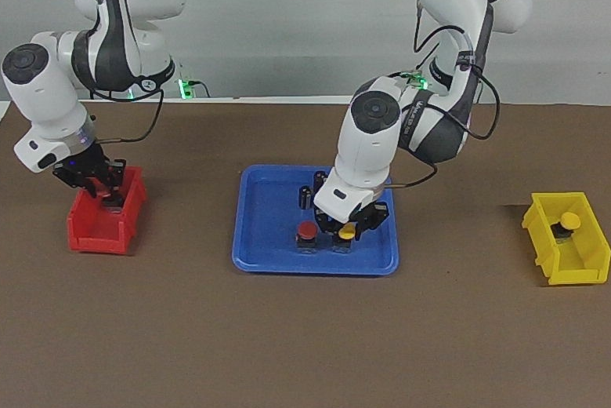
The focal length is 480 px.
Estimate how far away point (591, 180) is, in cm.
111.5
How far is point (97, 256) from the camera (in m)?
0.97
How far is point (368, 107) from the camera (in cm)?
67.1
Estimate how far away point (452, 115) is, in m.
0.71
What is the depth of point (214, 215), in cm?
104.0
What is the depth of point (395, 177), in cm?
110.2
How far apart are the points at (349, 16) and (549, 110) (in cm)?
82.3
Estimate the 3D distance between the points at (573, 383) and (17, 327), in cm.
101.0
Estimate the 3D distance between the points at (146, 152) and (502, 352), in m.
0.87
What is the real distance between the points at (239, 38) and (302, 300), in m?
1.22
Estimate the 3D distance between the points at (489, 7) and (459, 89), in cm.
13.7
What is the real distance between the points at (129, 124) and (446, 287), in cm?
83.2
